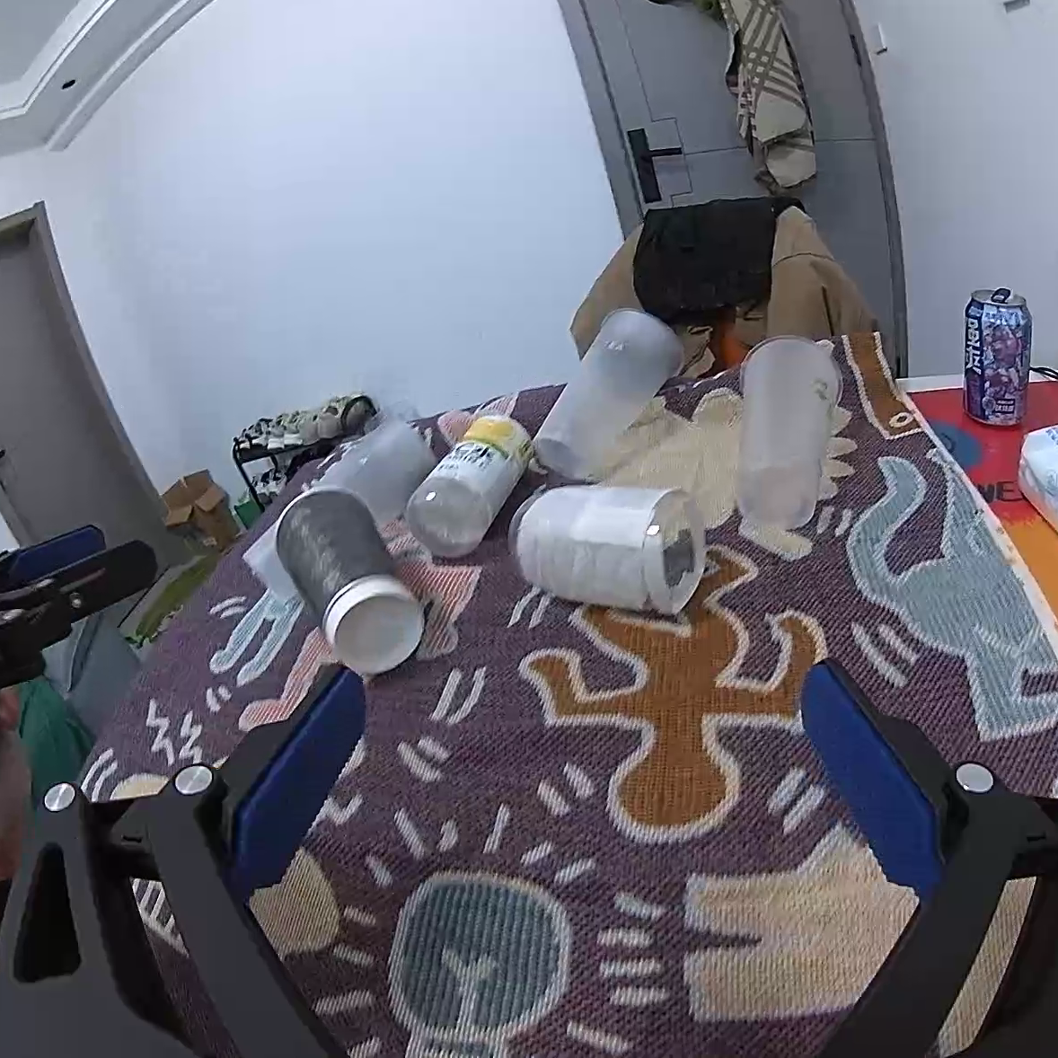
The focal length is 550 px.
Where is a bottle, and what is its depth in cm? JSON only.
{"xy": [458, 500], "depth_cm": 40.2}
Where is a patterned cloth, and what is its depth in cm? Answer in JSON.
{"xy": [583, 833], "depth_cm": 21.1}
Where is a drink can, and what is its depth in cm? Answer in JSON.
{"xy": [997, 318], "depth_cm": 33.5}
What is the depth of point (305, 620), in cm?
39.5
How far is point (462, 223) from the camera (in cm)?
157.7
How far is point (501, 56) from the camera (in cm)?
125.7
